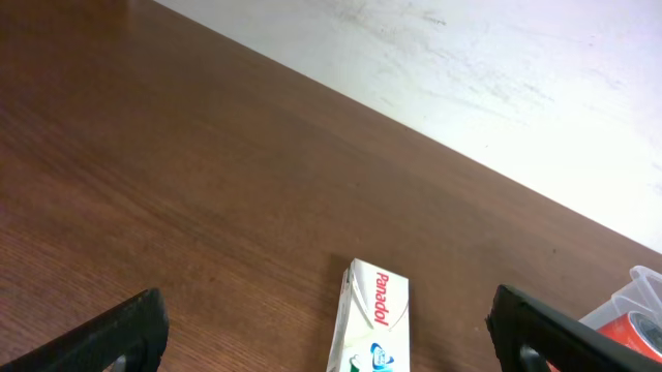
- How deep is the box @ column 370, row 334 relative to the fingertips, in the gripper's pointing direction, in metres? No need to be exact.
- 0.09 metres.
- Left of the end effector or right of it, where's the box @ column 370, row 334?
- Right, as far as I can tell.
